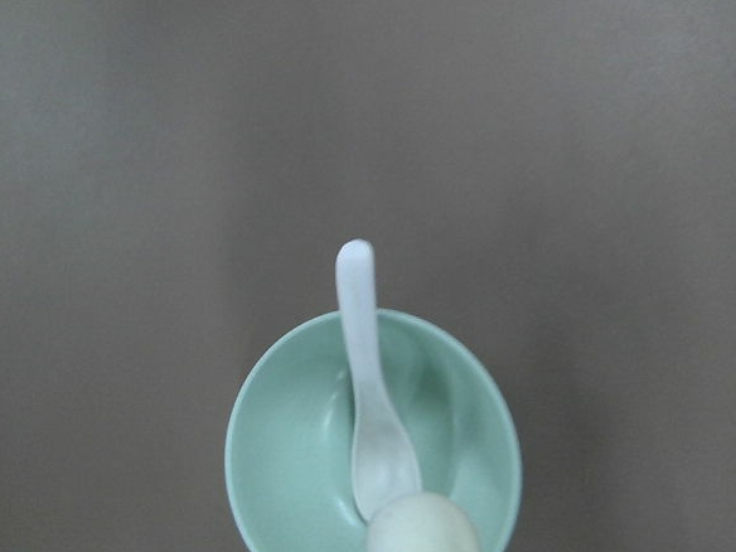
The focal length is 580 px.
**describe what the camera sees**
A pale green bowl sits on a plain grey-brown surface with a white spoon resting in it, handle sticking out over the rim. A smooth, rounded off-white object is partly visible at the bottom edge, overlapping the bowl. The rest of the surface in view is empty.

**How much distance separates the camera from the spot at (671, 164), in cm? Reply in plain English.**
Close to 28.8 centimeters.

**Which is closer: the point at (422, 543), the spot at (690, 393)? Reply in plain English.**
It looks like the point at (422, 543) is nearer.

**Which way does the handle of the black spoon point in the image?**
The spoon is white, not black, and its handle points toward the top of the image.

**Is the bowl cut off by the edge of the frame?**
Yes, the bottom of the bowl runs out of view.

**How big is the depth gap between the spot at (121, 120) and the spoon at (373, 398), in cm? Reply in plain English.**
About 11.6 centimeters.

